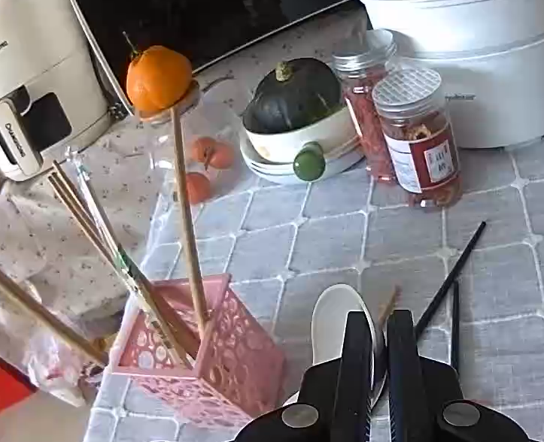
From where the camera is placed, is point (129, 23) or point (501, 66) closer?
point (501, 66)

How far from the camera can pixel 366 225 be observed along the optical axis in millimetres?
425

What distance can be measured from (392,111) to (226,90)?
0.986 feet

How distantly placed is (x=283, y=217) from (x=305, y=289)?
0.358 feet

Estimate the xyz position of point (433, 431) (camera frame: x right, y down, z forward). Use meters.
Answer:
(0.026, 0.037, 0.070)

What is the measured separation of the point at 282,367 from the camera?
0.348m

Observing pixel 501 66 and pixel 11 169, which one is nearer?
pixel 501 66

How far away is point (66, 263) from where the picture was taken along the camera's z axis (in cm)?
73.1

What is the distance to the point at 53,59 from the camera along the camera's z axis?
613mm

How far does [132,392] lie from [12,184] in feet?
1.558

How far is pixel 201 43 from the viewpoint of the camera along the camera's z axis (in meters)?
0.596

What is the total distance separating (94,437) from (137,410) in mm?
56

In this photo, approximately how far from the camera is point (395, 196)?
0.439 m

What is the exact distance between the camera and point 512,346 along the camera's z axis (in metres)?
0.274

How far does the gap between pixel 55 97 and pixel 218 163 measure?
28.6 cm

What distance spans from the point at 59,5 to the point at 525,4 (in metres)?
0.635

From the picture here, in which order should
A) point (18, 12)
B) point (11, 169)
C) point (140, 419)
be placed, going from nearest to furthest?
point (140, 419) < point (18, 12) < point (11, 169)

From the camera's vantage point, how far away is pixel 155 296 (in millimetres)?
312

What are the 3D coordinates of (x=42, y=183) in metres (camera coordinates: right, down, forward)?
(-0.374, -0.056, 0.680)

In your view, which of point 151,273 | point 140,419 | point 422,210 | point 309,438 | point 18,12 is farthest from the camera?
point 18,12

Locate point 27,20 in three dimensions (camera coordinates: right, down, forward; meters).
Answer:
(-0.377, -0.279, 0.569)

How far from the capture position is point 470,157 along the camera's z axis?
16.81 inches

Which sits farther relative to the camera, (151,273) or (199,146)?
(199,146)
